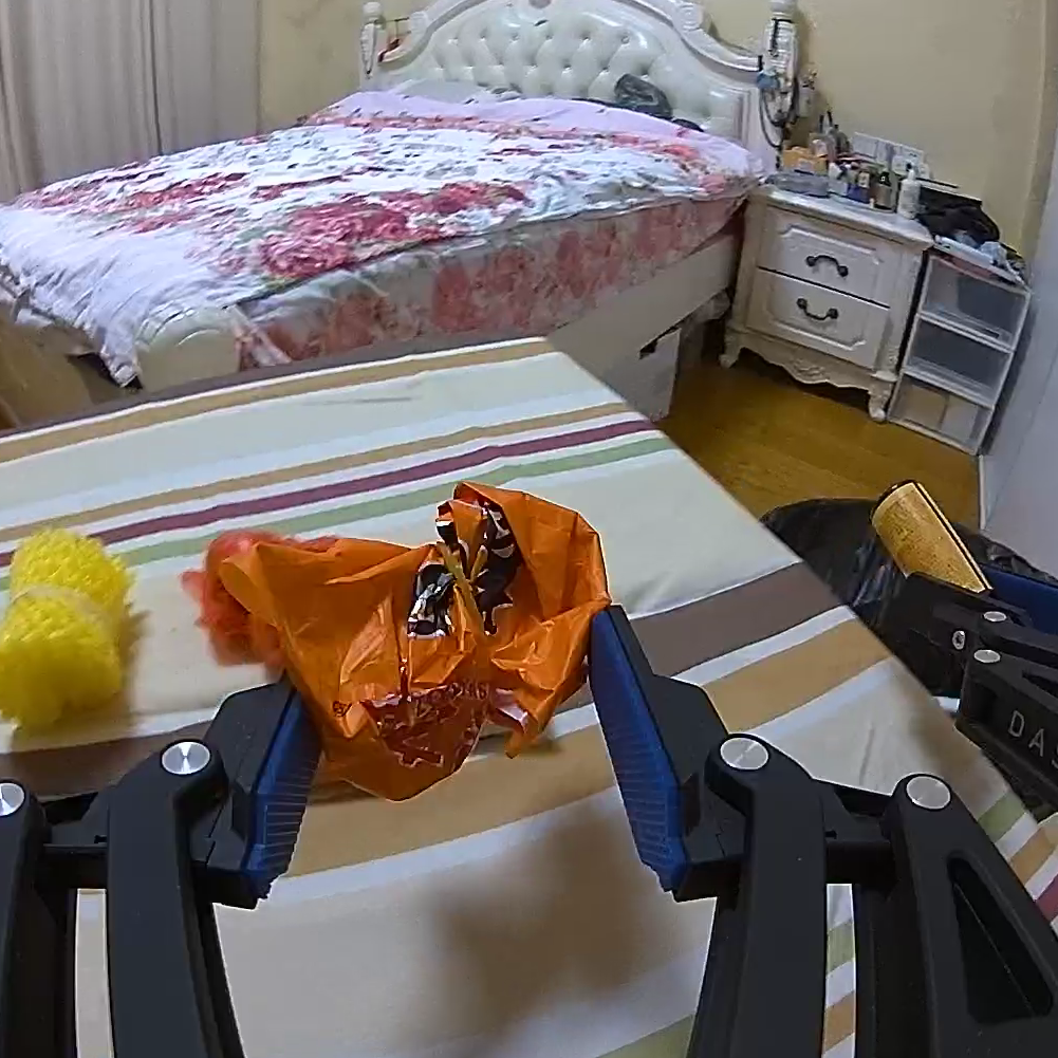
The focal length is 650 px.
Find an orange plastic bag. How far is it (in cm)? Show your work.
Position in the image: (403, 650)
Endpoints: (390, 543), (441, 779)
Span in pixels = √((441 − 390)² + (779 − 543)²) = 241 px
Actual span ≈ 4.5 cm
Depth = focal length × actual span / span in pixels = 650 × 4.5 / 241 = 12.1 cm
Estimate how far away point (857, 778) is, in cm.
16.5
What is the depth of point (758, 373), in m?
1.80
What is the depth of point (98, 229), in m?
0.79
